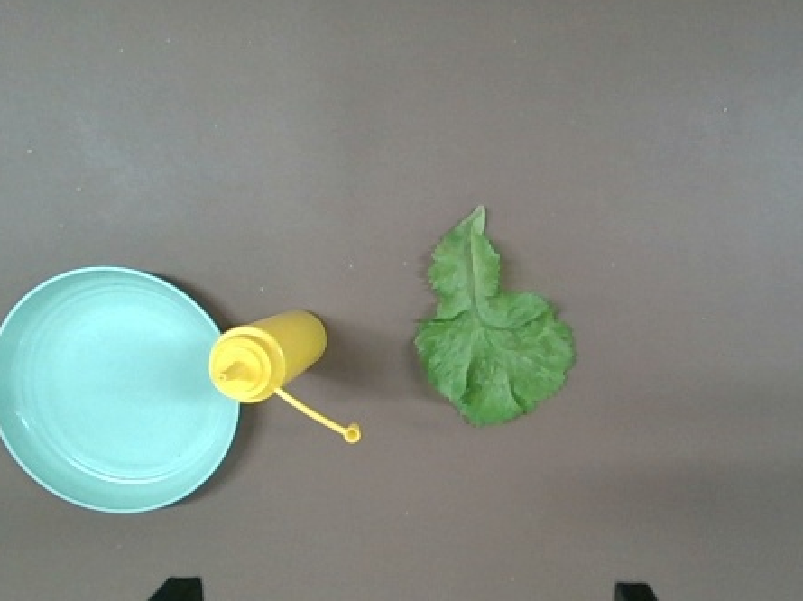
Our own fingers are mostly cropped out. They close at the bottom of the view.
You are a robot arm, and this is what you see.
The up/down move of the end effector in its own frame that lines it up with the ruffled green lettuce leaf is twenty-three millimetres up.
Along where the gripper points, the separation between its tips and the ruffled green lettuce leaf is three hundred ninety-five millimetres.
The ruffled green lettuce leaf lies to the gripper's right.
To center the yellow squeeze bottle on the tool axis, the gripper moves one hundred two millimetres to the left and twenty-two millimetres up.
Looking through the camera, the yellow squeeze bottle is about four hundred seventeen millimetres away.
